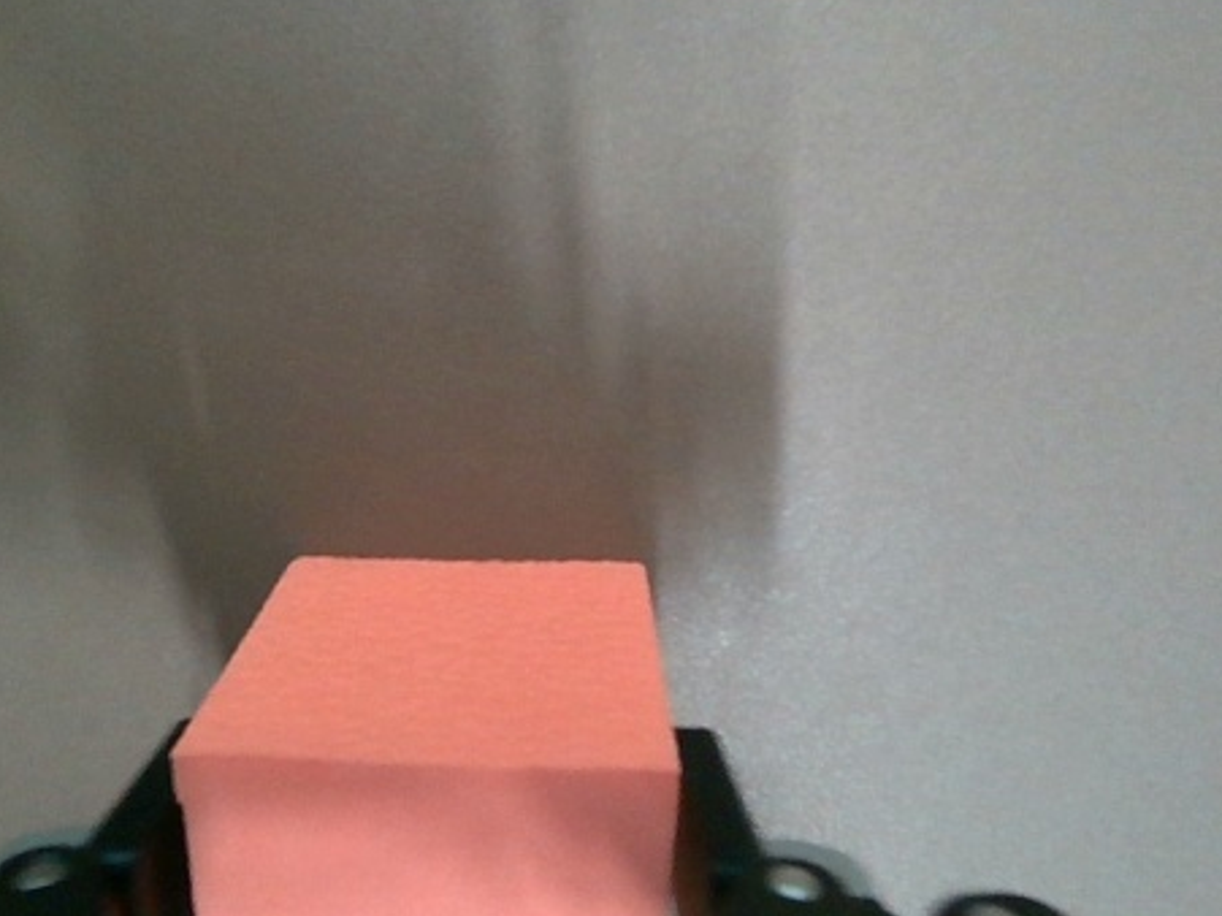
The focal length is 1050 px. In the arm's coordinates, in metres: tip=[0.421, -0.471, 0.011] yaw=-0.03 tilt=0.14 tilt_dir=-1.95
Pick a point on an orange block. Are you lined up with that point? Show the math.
Orange block: pixel (437, 697)
Going straight down, the gripper lands at: (446, 807)
Error right in the image ≈ 0.002 m
Error up in the image ≈ 0.031 m
Image right, in the arm's axes = (cos(yaw), sin(yaw)) = (cos(-0.03), sin(-0.03)) = (1.000, -0.030)
Image up, in the arm's axes = (-sin(yaw), cos(yaw)) = (0.030, 1.000)
Move = error right × image right + error up × image up = 0.002 × (1.000, -0.030) + 0.031 × (0.030, 1.000) = (0.003, 0.031) m
Goal = tip + move = (0.421, -0.471) + (0.003, 0.031) = (0.424, -0.440) m
Distance to move = √(0.003² + 0.031²) = 0.031 m
Lined up (within 0.02 m)? 0.031 ≥ 0.02, so no
